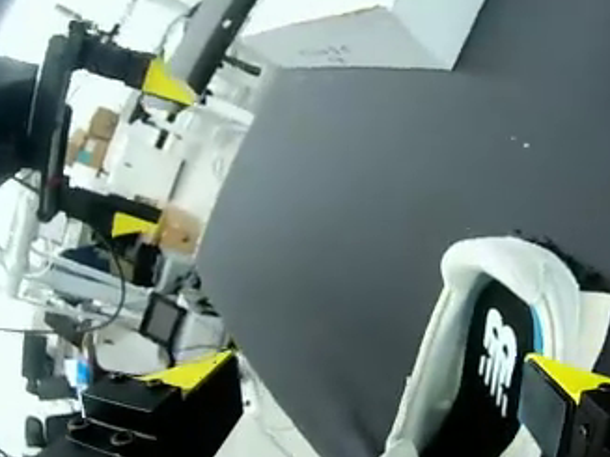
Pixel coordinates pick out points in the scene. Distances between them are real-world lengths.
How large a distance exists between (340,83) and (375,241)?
0.800 ft

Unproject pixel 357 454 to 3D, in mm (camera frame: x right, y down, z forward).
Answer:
(39, 208, 320)

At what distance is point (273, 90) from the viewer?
66.6 cm

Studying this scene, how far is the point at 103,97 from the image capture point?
3.624m

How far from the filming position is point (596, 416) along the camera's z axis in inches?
2.18

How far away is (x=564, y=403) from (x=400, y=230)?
0.934ft

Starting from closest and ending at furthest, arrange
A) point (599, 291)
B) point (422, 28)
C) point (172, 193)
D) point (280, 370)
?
point (599, 291), point (422, 28), point (280, 370), point (172, 193)

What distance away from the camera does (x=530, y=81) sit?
275mm

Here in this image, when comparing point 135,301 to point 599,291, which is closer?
point 599,291

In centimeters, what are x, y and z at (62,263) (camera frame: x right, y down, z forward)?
(-126.3, 18.0, 175.3)

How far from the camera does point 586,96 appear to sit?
0.231 metres

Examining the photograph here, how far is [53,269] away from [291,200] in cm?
176.5

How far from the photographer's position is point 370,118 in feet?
1.410

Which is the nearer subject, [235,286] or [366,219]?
[366,219]

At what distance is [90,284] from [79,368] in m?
0.460

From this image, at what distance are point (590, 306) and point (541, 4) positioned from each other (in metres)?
0.283

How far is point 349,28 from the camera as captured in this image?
0.374m

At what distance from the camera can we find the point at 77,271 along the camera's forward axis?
180.9cm

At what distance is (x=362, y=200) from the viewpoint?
1.316 feet

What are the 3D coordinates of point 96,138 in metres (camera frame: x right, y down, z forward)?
(-2.196, -0.883, 3.606)

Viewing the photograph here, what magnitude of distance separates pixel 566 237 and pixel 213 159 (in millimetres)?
3041

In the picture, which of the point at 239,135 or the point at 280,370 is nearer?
the point at 280,370

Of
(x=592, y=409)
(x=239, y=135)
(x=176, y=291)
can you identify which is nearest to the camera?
(x=592, y=409)
